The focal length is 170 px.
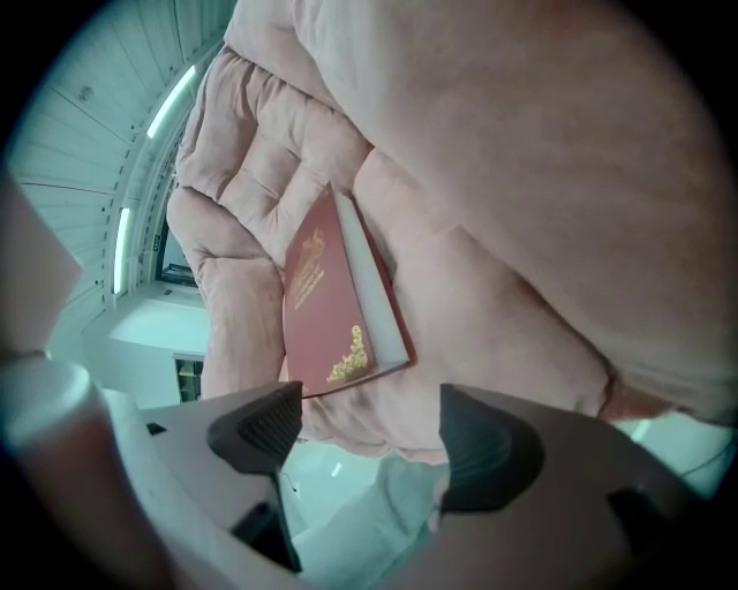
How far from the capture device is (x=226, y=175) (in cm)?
29.2

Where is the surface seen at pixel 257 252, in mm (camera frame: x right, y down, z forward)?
(-277, -112, 381)

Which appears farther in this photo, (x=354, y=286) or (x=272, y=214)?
(x=272, y=214)

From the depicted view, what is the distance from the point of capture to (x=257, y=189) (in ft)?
1.01

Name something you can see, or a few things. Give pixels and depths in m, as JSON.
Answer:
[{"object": "book", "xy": [323, 303], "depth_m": 0.163}]

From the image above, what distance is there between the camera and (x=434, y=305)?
0.12m

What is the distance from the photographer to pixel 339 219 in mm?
175

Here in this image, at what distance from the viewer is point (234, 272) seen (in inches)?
12.87

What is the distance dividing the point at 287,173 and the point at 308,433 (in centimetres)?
48.2

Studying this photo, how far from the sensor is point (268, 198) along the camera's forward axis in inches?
12.73

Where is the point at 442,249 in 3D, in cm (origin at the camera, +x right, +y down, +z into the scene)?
(5.1, -3.4, 11.5)

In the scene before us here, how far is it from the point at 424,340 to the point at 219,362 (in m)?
0.34

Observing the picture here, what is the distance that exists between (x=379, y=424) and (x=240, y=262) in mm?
426

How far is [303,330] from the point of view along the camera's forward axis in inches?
7.35

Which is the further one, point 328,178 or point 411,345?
point 328,178

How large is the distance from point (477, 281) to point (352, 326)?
90 mm

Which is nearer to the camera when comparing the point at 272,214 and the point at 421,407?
the point at 421,407

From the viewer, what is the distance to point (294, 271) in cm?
24.5
